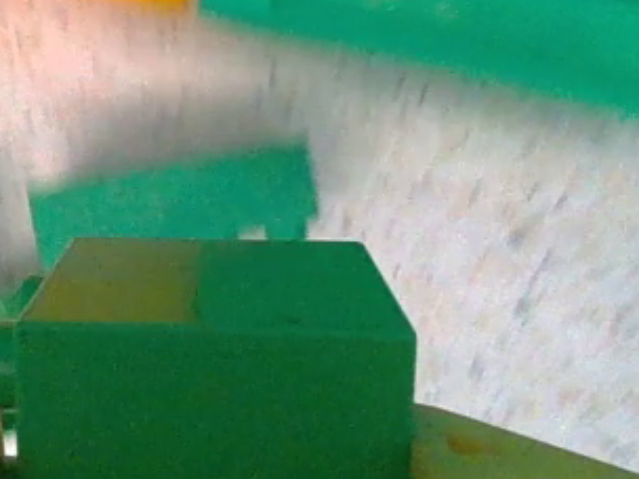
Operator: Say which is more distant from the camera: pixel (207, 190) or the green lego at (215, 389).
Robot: Pixel (207, 190) is farther.
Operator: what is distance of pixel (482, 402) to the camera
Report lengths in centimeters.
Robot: 22.1cm or so.
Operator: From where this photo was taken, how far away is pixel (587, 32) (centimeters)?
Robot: Pixel (587, 32) sits about 17.9cm away.
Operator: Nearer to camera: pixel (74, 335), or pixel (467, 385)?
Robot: Looks like pixel (74, 335).
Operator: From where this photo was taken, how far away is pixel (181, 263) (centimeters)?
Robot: I'd estimate 9.8cm.
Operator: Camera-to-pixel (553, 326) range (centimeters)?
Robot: Looks like 22.2cm.
